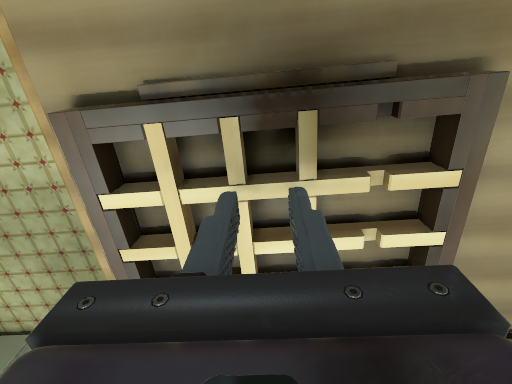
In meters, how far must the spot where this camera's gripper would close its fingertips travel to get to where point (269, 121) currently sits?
0.052

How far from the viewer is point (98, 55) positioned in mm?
175

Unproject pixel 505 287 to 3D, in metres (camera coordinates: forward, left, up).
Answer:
(0.252, -0.239, -0.091)

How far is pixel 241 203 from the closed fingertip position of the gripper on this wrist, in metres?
0.034

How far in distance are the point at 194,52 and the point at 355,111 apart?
111mm

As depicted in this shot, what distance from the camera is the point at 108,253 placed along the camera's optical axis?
217 millimetres

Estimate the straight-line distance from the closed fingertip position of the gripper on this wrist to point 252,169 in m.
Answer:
0.051

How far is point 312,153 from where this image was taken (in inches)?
6.93

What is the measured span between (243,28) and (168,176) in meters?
0.109

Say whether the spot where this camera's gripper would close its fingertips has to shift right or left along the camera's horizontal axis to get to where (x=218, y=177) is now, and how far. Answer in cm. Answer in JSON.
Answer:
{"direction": "left", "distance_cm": 3.4}

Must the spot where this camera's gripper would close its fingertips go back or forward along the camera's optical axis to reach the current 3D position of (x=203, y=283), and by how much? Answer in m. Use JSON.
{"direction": "back", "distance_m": 0.089}

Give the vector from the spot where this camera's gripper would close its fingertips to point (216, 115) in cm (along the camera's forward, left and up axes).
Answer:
(0.3, 3.0, 5.5)

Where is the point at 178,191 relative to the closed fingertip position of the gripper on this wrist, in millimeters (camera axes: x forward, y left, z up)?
(30, 61, 7)

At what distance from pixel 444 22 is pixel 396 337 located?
19.3cm

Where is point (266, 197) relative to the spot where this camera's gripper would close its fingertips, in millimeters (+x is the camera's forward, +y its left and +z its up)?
(28, -3, 3)

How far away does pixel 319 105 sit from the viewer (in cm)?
16.2

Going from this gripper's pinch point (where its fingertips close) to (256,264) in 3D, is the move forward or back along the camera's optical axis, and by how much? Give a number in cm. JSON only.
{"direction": "forward", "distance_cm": 7.3}

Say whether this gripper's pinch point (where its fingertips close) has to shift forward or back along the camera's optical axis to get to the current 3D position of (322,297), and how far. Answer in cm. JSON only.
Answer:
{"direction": "back", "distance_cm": 9.7}

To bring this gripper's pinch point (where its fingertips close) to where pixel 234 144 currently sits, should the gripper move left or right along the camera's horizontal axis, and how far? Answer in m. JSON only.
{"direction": "left", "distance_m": 0.019}

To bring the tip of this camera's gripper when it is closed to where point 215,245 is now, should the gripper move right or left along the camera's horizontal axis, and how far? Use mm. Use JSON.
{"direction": "left", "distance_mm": 22}
